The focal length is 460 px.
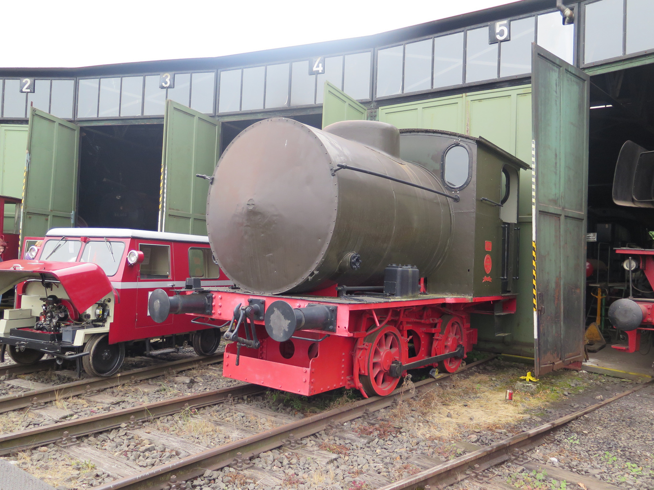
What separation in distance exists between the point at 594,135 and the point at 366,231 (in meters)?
10.6

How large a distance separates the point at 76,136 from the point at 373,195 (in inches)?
451

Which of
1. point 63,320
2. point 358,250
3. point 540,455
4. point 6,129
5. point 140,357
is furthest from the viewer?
point 6,129

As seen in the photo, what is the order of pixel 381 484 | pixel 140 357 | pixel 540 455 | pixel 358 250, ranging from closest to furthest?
1. pixel 381 484
2. pixel 540 455
3. pixel 358 250
4. pixel 140 357

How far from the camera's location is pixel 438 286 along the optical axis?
6.47 m

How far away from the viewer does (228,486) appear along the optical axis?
3236mm

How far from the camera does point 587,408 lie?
5480 millimetres

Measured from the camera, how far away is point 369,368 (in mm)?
5016

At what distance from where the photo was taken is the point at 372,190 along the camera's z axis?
4.94 m

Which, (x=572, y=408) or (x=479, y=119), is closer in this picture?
(x=572, y=408)

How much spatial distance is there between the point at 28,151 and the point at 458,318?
35.0 feet

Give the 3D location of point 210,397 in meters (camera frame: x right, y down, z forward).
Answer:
(-1.29, 1.70, 5.14)

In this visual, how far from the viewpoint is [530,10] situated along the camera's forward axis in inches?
357

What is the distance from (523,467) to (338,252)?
2453mm

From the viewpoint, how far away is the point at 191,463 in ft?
11.0

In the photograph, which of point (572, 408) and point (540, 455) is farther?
point (572, 408)

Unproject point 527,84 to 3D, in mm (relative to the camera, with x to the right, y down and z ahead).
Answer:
(3885, -3113, 8922)

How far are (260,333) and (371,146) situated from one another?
270 cm

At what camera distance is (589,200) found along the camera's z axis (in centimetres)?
1581

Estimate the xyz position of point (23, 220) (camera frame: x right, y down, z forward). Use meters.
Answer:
(-7.26, -0.58, 11.04)

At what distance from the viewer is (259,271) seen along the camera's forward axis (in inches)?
195

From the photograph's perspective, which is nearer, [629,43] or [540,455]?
[540,455]

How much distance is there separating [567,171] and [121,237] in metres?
6.50
